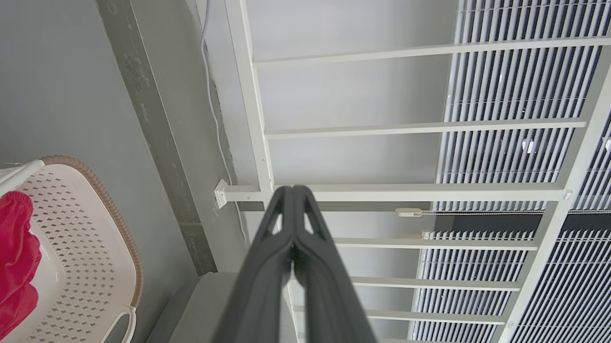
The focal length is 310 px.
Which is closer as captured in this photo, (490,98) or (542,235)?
(490,98)

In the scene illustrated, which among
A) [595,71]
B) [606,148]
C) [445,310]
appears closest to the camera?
[595,71]

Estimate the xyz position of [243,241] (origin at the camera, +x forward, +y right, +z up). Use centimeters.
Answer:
(118.6, -24.6, -27.4)

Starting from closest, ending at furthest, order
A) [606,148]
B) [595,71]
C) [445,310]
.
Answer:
[595,71] < [606,148] < [445,310]

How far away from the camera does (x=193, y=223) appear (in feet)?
2.76

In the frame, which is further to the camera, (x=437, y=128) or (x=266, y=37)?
(x=266, y=37)

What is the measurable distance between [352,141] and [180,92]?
22.99 inches

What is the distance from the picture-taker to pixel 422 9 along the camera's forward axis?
867mm

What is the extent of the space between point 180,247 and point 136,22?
584 millimetres

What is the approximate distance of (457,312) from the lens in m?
1.17

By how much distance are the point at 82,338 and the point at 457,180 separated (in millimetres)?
946

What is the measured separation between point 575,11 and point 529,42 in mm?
106

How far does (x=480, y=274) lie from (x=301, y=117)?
81.7 cm

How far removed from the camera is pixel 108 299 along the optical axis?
1.504ft

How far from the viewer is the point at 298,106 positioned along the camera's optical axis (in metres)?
1.04

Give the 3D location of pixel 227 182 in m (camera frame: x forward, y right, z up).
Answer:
(1.038, -0.269, -0.037)

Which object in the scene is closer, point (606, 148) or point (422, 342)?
point (606, 148)

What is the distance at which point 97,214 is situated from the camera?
0.42 metres

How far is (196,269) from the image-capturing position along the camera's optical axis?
934mm

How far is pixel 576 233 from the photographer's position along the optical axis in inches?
39.57

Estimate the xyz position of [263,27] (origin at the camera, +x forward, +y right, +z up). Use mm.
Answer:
(917, -126, 433)

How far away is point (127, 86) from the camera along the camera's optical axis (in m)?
0.64

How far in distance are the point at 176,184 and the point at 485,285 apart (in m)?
1.02
